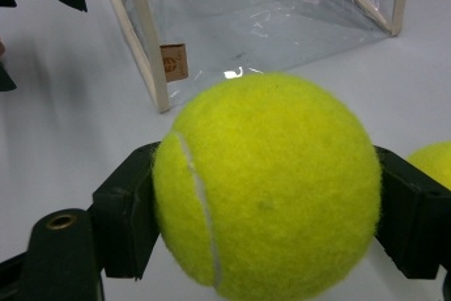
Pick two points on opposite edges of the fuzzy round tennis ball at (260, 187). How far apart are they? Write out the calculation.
Real span ≈ 5.7 cm
Edges: (154, 187), (379, 187)
Apparent span = 379 - 154 = 225 px
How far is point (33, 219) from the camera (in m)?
0.189
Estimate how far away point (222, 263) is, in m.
0.064
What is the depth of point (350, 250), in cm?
6.6
